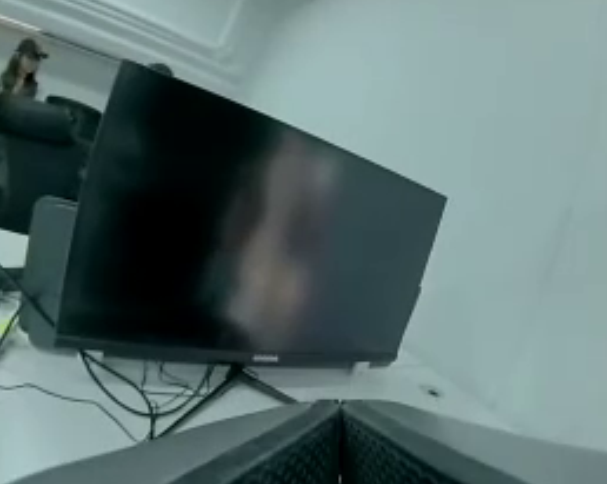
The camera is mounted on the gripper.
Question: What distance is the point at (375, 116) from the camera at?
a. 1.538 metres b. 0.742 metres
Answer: a

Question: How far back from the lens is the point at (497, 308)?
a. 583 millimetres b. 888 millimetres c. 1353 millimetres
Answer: b

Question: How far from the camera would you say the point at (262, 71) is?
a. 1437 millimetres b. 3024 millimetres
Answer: b

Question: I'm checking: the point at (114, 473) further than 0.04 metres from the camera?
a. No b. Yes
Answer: b

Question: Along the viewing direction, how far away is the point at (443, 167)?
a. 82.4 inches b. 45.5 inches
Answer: b

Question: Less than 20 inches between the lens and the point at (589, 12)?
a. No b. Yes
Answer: a

